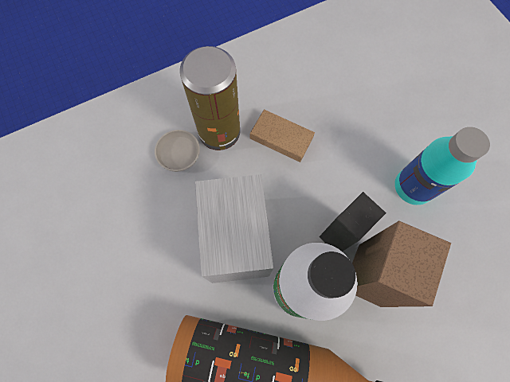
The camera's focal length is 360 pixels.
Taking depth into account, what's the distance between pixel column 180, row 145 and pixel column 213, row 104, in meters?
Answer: ~0.120 m
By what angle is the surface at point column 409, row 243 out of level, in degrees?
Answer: ~0°
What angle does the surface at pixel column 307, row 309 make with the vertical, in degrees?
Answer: ~27°
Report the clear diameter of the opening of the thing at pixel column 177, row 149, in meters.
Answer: ~0.052 m
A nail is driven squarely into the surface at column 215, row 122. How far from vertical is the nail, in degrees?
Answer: ~90°
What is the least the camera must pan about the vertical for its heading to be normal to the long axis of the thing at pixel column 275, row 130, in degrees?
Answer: ~27°
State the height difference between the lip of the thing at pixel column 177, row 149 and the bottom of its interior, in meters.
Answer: ~0.009 m
